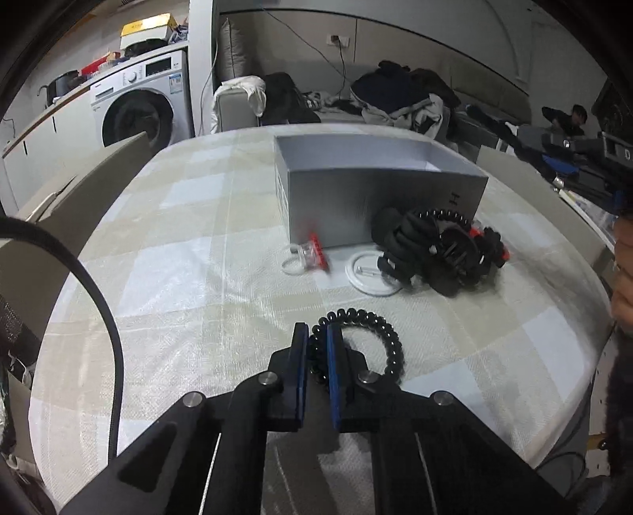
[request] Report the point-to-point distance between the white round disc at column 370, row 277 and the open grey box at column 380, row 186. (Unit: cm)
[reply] 6.3 cm
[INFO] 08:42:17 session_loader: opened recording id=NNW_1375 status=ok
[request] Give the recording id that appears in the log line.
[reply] The recording id is NNW_1375.
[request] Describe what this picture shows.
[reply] A gripper reaches over a table with a checked cover, where hair ties and a few small items lie near an open box, with a washing machine and a sofa piled with clothes in the background.
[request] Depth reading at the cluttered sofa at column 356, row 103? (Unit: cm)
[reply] 114.0 cm
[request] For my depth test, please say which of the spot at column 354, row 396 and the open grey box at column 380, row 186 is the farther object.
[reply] The open grey box at column 380, row 186
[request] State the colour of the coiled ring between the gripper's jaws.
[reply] The coiled ring is black.
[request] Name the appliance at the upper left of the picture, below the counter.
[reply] A washing machine
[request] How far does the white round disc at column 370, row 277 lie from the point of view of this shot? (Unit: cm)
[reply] 16.1 cm
